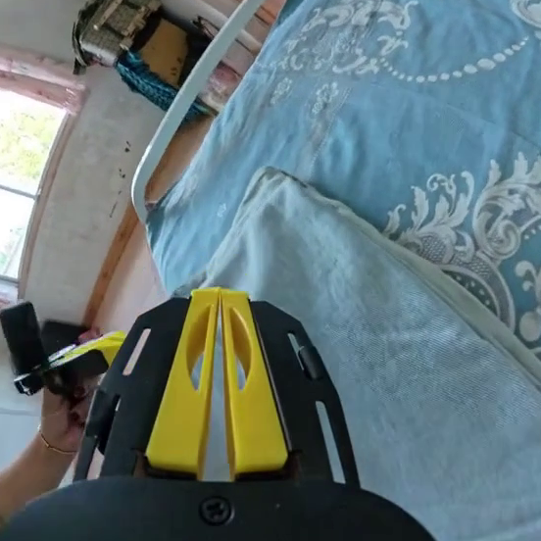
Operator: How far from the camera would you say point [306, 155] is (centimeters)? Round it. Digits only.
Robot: 32
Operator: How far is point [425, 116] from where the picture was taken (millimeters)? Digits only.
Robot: 222
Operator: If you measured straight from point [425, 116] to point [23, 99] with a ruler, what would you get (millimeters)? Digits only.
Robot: 2846
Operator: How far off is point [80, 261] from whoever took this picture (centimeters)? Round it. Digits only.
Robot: 248
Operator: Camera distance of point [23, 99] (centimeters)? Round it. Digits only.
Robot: 147
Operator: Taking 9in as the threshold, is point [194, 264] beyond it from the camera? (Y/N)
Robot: Y
